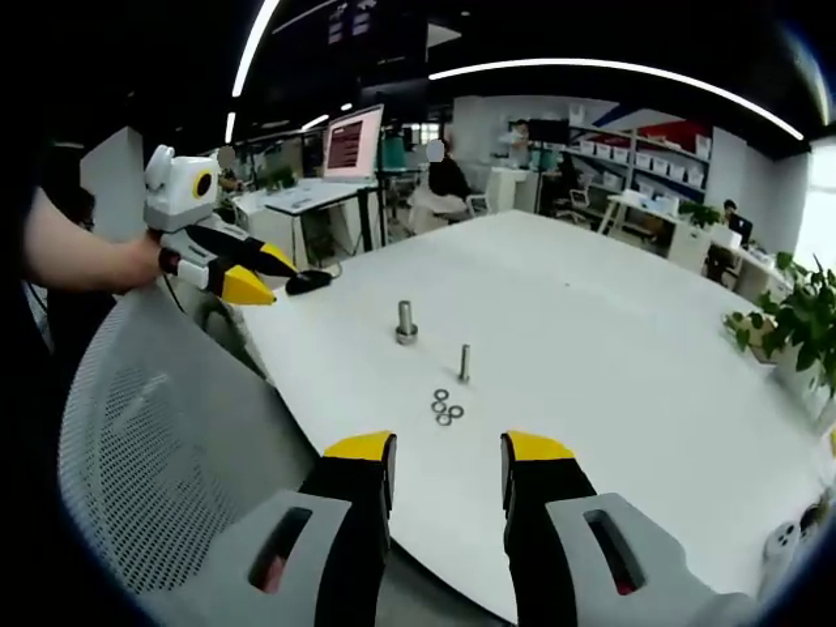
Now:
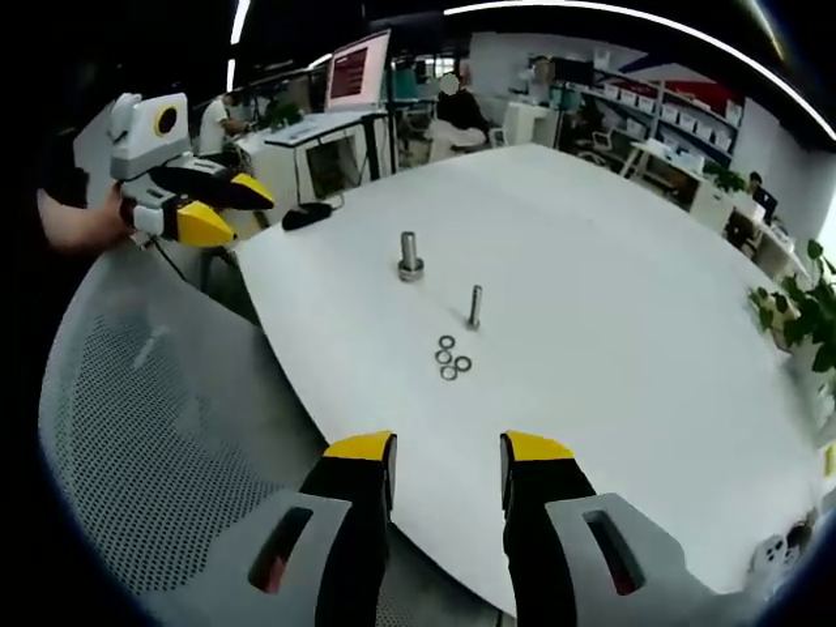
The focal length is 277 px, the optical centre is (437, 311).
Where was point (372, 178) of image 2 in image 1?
[366, 248]
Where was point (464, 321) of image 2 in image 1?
[456, 377]
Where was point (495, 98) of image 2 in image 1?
[479, 165]
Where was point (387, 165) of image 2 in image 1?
[378, 235]
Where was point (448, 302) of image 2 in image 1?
[441, 361]
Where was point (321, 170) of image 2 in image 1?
[314, 235]
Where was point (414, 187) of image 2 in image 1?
[407, 259]
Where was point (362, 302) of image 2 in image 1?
[365, 362]
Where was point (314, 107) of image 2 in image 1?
[306, 171]
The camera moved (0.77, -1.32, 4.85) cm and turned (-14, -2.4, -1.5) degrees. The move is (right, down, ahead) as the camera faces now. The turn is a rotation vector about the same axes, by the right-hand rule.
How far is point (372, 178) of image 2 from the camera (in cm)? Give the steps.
Match in image 1: (366, 248)
Lens distortion: too large to triangulate
Estimated depth ≈ 87.6 cm
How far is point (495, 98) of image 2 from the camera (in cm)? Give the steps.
Match in image 1: (479, 165)
Lens distortion: too large to triangulate
Estimated depth ≈ 207.0 cm
